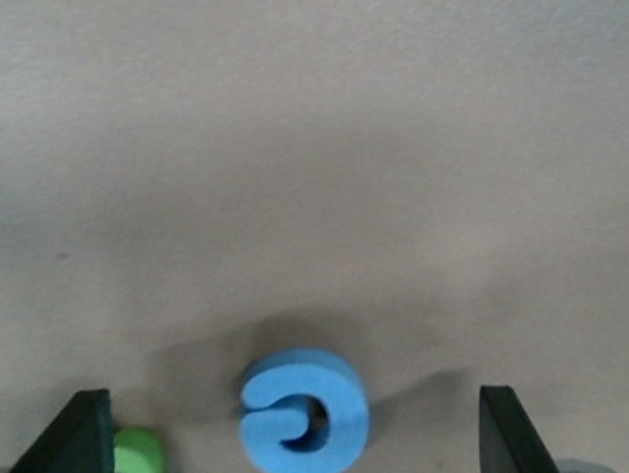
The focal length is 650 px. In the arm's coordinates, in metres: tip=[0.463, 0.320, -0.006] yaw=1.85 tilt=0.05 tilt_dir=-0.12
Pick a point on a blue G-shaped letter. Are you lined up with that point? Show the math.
Blue G-shaped letter: pixel (303, 396)
Going straight down, the gripper lands at: (295, 401)
Gap right in the image: about 0.002 m
Gap up in the image: about 0.003 m
Image right, in the arm's axes = (cos(yaw), sin(yaw)) = (cos(1.85), sin(1.85)) = (-0.276, 0.961)
Image up, in the arm's axes = (-sin(yaw), cos(yaw)) = (-0.961, -0.276)
Move = gap right * image right + gap up * image up = 0.002 * (-0.276, 0.961) + 0.003 * (-0.961, -0.276) = (-0.003, 0.001) m
New position = tip + move = (0.463, 0.320) + (-0.003, 0.001) = (0.460, 0.321) m
Distance to move = sqrt((-0.003)^2 + 0.001^2) = 0.003 m
Lined up (within 0.02 m)? 0.003 < 0.02, so yes
